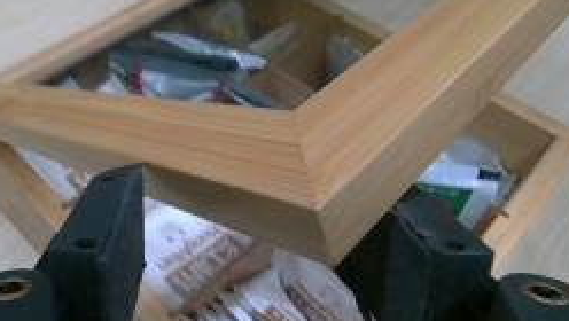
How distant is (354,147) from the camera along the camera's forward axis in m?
0.082

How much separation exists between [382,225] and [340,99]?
24 mm

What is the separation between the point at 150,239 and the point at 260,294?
57mm

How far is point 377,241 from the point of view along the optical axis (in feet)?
0.288

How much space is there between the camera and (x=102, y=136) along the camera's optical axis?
0.125 m

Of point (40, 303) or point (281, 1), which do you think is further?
point (281, 1)

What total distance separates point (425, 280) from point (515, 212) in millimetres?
189

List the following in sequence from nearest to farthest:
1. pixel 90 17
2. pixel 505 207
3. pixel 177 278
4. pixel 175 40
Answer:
pixel 177 278 < pixel 505 207 < pixel 175 40 < pixel 90 17

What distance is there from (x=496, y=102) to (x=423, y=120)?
0.225 m

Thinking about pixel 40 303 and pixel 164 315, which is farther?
pixel 164 315

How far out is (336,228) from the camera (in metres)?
0.079

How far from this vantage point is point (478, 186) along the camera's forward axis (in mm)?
231

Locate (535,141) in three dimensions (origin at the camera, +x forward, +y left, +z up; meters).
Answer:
(0.288, -0.131, 0.010)

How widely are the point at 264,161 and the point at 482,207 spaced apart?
0.589 ft

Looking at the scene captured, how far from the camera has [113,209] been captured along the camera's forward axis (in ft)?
0.260

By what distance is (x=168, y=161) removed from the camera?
3.78 inches

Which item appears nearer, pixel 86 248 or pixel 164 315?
pixel 86 248

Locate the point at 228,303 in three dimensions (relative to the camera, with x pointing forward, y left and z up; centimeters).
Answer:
(20.2, 2.4, -5.9)

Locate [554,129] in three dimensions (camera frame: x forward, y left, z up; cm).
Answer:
(28.3, -13.8, 1.6)

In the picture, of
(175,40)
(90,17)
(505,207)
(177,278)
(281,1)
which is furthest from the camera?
(90,17)

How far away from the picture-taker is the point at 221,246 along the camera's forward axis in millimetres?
233

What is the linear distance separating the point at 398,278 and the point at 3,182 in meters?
0.209

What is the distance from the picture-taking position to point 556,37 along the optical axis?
18.75 inches
